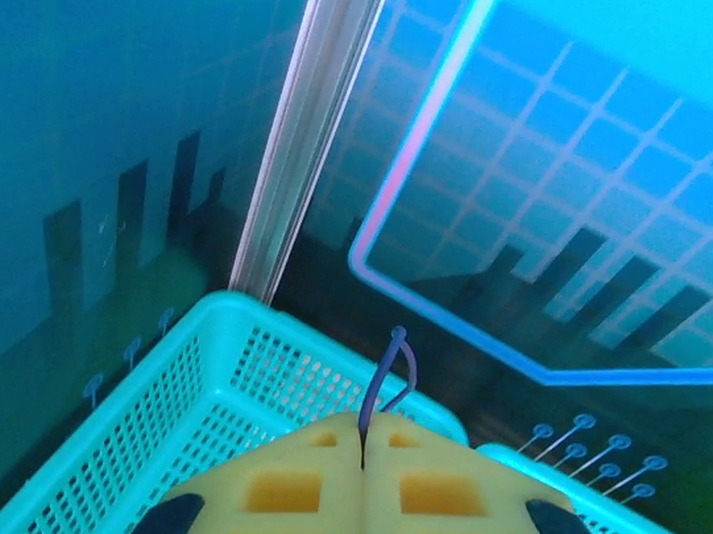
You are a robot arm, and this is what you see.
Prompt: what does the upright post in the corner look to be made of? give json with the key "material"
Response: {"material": "metal, probably aluminum"}

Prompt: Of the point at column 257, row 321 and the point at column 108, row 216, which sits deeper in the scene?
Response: Depth comparison of the point at column 257, row 321 and the point at column 108, row 216: the farther is the point at column 257, row 321.

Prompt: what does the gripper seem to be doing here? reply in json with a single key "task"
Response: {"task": "holding a thin purple loop above a basket, maybe to move it or drop it in"}

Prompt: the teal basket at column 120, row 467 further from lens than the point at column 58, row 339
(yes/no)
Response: Yes.

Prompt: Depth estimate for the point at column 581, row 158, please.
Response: The point at column 581, row 158 has a depth from the camera of 13.7 inches.

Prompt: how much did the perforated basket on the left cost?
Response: can't tell from the photo

